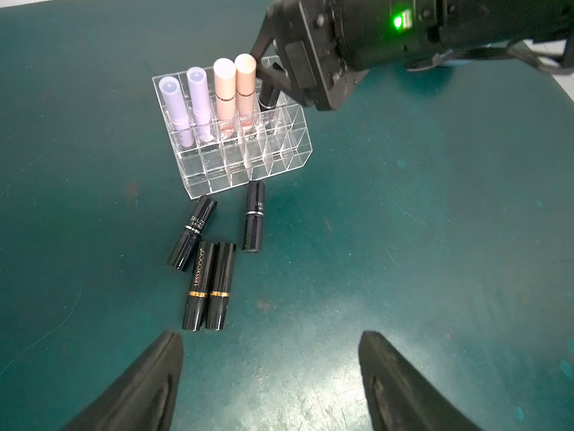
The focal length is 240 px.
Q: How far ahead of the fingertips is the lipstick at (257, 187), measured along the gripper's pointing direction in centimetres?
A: ~19.4 cm
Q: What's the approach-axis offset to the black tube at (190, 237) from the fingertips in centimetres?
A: ~14.7 cm
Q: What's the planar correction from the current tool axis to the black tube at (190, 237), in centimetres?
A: left 8.3 cm, then down 4.8 cm
